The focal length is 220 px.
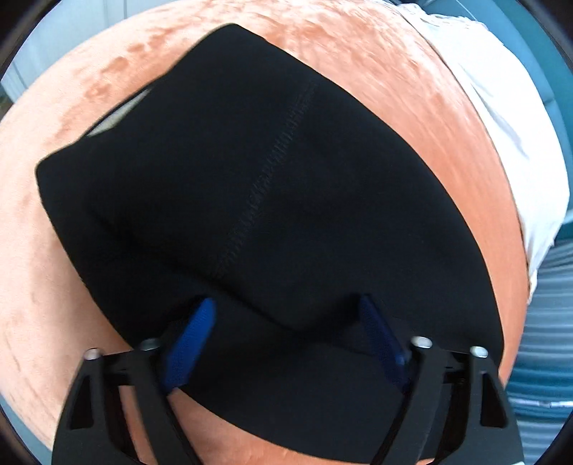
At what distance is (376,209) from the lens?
13.3 cm

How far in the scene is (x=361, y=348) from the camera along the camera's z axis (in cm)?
12.8

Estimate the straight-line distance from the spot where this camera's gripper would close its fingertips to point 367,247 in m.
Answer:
0.058

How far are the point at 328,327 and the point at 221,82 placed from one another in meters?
0.161

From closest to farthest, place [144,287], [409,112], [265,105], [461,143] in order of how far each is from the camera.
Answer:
[144,287], [265,105], [409,112], [461,143]

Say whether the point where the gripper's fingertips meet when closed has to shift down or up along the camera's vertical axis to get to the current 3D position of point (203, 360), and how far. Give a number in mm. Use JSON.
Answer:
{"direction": "down", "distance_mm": 27}

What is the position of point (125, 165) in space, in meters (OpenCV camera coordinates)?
(-0.082, -0.038, 0.085)

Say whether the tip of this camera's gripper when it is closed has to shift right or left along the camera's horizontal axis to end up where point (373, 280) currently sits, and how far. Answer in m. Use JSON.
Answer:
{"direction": "right", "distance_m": 0.054}

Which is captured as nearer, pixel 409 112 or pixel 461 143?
pixel 409 112

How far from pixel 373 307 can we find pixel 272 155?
9.5cm

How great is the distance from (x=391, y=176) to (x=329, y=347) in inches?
4.76

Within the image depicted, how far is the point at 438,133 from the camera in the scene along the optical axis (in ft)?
0.814

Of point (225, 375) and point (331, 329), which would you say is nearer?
point (225, 375)

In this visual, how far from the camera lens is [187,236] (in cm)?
9.6

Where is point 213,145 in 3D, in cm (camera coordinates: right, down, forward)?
(-3.8, -4.9, 10.2)

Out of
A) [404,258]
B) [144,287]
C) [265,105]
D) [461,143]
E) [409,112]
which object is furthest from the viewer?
[461,143]

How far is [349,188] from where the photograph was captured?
127mm

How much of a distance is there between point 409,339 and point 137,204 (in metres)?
0.132

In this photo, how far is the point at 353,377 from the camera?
0.126m

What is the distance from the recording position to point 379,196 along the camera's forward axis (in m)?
0.134

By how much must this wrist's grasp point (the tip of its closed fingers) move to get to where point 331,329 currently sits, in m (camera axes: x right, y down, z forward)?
(0.025, 0.017, -0.010)

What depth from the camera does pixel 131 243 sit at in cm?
9.0

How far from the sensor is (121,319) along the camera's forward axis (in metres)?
0.083

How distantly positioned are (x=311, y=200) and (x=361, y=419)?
170mm

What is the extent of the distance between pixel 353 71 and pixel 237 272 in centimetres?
23.4

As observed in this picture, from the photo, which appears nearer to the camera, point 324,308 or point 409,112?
point 324,308

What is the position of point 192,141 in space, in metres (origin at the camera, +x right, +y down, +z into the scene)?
(-0.049, -0.051, 0.098)
